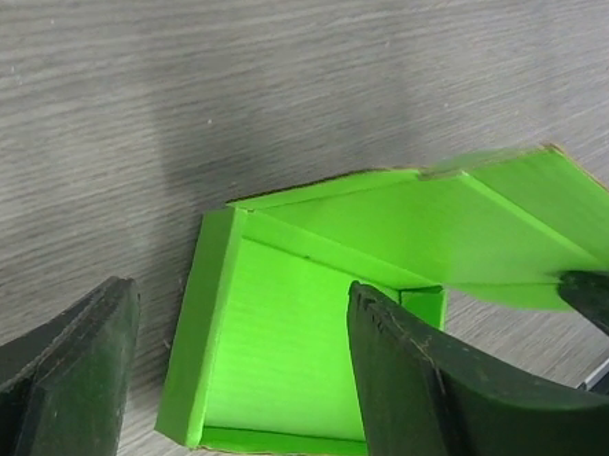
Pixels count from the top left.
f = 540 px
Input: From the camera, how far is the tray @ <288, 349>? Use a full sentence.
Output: The tray @ <288, 349> lies at roughly 0.229m from the camera.
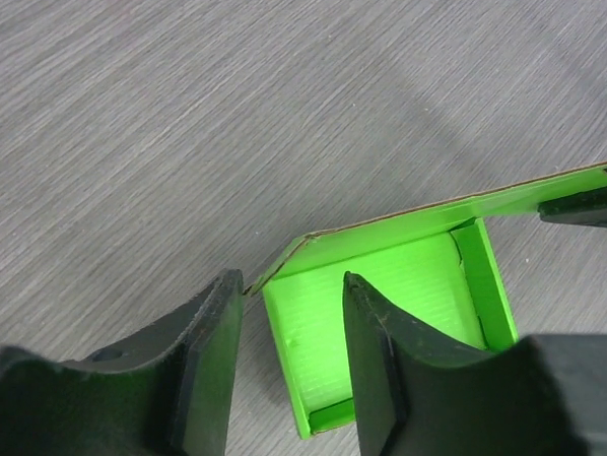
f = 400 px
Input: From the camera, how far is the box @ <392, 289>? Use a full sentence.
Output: The box @ <392, 289> lies at roughly 0.238m from the camera.
